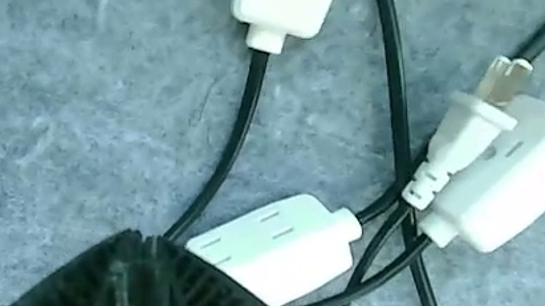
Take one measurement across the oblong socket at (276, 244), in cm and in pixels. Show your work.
Actual size: about 3.4 cm
Edges: (260, 208), (300, 296)
Size in the image = sqrt((300 - 260)^2 + (296 - 208)^2) = 97 px
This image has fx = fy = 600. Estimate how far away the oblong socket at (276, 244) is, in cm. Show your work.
Depth = focal length * actual size / size in the image = 600 * 3.4 / 97 = 21.0 cm
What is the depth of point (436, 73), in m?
0.208
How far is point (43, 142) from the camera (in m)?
0.205
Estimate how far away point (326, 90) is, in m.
0.207
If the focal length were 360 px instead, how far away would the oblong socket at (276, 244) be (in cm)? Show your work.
Depth = focal length * actual size / size in the image = 360 * 3.4 / 97 = 12.6 cm
